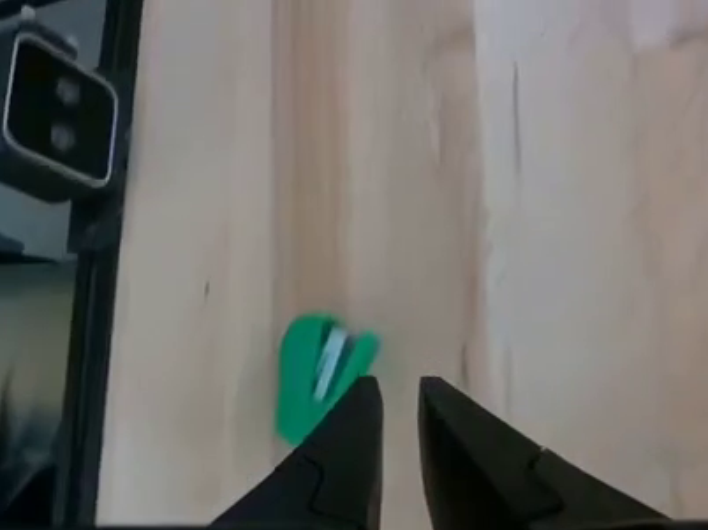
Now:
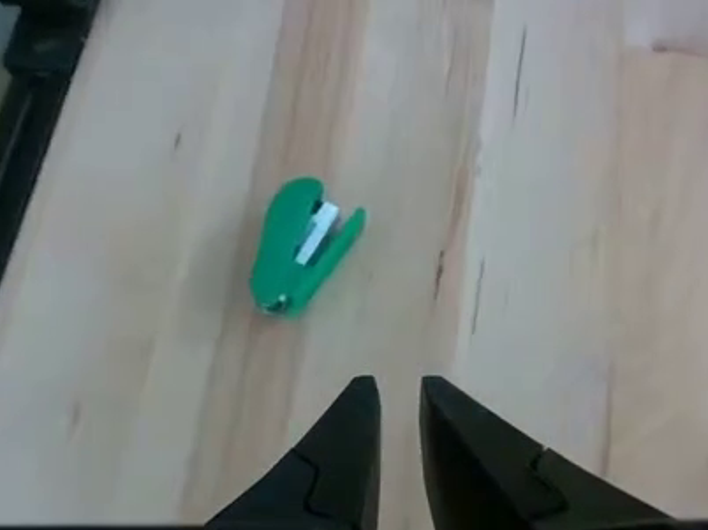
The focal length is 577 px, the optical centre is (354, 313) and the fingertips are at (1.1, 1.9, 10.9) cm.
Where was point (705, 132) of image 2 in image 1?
out of view
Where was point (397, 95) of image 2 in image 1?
[391, 190]
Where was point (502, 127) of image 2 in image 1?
[508, 192]
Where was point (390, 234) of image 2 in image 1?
[404, 347]
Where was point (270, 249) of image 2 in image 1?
[288, 388]
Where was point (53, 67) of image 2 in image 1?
[104, 243]
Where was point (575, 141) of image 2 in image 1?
[591, 184]
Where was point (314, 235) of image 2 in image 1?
[328, 366]
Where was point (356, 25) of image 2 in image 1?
[341, 127]
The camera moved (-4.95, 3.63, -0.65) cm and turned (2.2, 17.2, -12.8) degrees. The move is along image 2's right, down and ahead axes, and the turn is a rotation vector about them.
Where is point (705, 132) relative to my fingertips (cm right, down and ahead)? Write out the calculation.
Same point in image 1: out of view, so can't triangulate
Depth by eye ≈ 18.7 cm
Right of the camera = (x − centre x) × depth / focal length = (705 − 354) × 18.7 / 577 = 11.4 cm
Down from the camera = (y − centre y) × depth / focal length = (132 − 313) × 18.7 / 577 = -5.9 cm
Offset = (right, down, depth) − fingertips = (11.4, -5.9, 18.7) − (1.1, 1.9, 10.9) = (10.3, -7.8, 7.8) cm
Between the fingers? no
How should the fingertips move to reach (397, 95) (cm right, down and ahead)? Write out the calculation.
Same point in image 1: (391, 190)
Lens distortion: small
With the camera's turn undone = (391, 190) rotated by (-2.2, -17.2, 12.8) degrees = (242, 203)
Shift in x = 242 − 397 = -155 px
Pixels from centre = 242 − 354 = -112 px
Depth = (focal length × move right − pixels from centre × move ahead) / shift = (577 × (-4.95) − (-112) × (-0.65)) / (-155) = (-2856.15 − 72.8) / (-155) = -2928.95 / (-155) = 18.9 cm
Right of the camera = (x − centre x) × depth / focal length = (397 − 354) × 18.9 / 577 = 1.4 cm
Down from the camera = (y − centre y) × depth / focal length = (95 − 313) × 18.9 / 577 = -7.1 cm
Offset = (right, down, depth) − fingertips = (1.4, -7.1, 18.9) − (1.1, 1.9, 10.9) = (0.3, -9.0, 8.0) cm
Between the fingers? no
